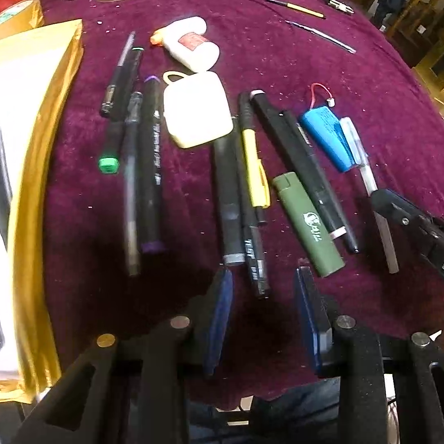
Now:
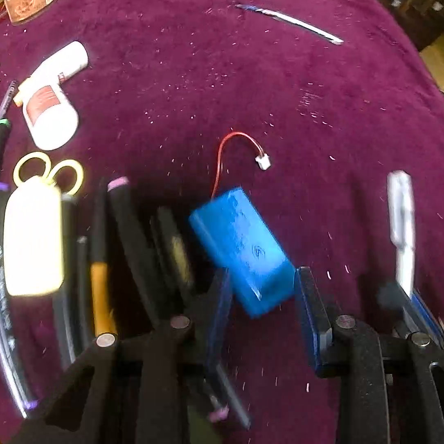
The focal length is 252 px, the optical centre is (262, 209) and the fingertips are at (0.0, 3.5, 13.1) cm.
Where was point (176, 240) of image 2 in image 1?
[298, 124]
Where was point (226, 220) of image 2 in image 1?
[323, 119]
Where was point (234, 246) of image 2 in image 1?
[329, 131]
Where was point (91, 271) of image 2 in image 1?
[243, 133]
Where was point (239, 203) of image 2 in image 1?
[329, 112]
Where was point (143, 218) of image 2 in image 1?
[277, 111]
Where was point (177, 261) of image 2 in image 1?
[302, 133]
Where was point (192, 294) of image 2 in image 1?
[313, 150]
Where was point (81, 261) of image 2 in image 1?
[236, 127]
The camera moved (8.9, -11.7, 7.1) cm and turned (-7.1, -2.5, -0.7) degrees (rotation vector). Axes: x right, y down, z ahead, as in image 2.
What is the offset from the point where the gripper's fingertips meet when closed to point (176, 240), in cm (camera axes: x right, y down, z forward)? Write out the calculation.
In image 1: (298, 124)
Lens distortion: small
Corrected for the turn = (298, 124) rotated by (7.1, 2.5, 0.7) degrees = (313, 87)
Shift in y = 87 − 240 = -153 px
Pixels from centre = 87 − 209 = -122 px
Depth = (focal length × move down − pixels from centre × move ahead) ÷ shift = (252 × (-11.7) − (-122) × 7.1) ÷ (-153) = (-2948.4 − (-866.2)) ÷ (-153) = -2082.2 ÷ (-153) = 13.6 cm
Right of the camera ≈ -4.9 cm
Down from the camera ≈ 1.8 cm
From the fingertips = (right, down, depth) − fingertips = (-4.9, 1.8, 13.6) − (0.0, 3.5, 13.1) = (-4.9, -1.7, 0.5) cm
Between the fingers? maybe
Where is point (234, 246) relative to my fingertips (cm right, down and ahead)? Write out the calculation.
In image 1: (329, 131)
Lens distortion: small
Corrected for the turn = (329, 131) rotated by (7.1, 2.5, 0.7) degrees = (346, 95)
Shift in y = 95 − 246 = -151 px
Pixels from centre = 95 − 209 = -114 px
Depth = (focal length × move down − pixels from centre × move ahead) ÷ shift = (252 × (-11.7) − (-114) × 7.1) ÷ (-151) = (-2948.4 − (-809.4)) ÷ (-151) = -2139 ÷ (-151) = 14.2 cm
Right of the camera = (x − centre x) × depth ÷ focal length = (234 − 262) × 14.2 ÷ 252 = -1.6 cm
Down from the camera = (y − centre y) × depth ÷ focal length = (246 − 209) × 14.2 ÷ 252 = 2.1 cm
From the fingertips = (right, down, depth) − fingertips = (-1.6, 2.1, 14.2) − (0.0, 3.5, 13.1) = (-1.6, -1.4, 1.1) cm
Between the fingers? maybe
